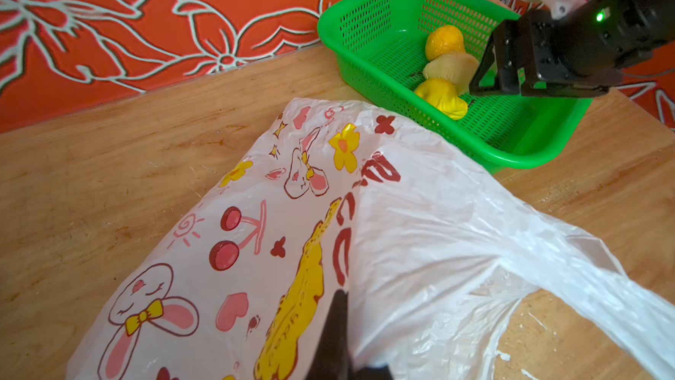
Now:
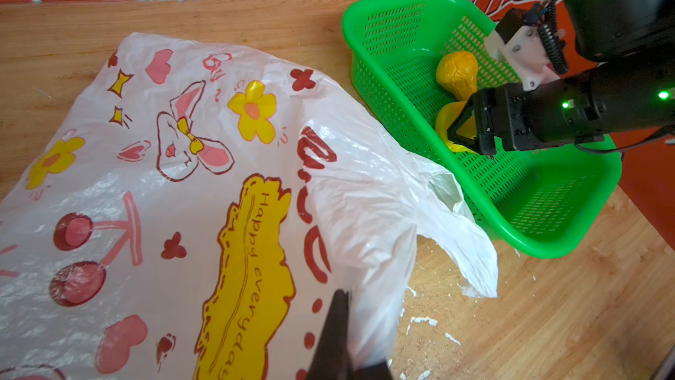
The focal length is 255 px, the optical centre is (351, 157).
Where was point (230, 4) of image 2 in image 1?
[279, 61]
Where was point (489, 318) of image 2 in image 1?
[575, 352]
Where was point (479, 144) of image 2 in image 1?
moved
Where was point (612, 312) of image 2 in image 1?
out of view
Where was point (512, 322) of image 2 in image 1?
[607, 357]
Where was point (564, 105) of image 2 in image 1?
moved
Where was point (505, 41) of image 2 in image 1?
moved
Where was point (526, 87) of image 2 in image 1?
moved
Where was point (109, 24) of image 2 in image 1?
[191, 99]
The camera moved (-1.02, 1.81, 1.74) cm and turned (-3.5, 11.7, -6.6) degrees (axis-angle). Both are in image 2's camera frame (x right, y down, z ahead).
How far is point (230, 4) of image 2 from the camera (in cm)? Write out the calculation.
Match in image 1: (279, 61)
Lens distortion: small, but non-square pixels can throw off triangulation
Estimated depth ≈ 43.6 cm
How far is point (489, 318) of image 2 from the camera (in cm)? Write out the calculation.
Match in image 1: (575, 352)
Lens distortion: small, but non-square pixels can throw off triangulation
Estimated depth ≈ 29.6 cm
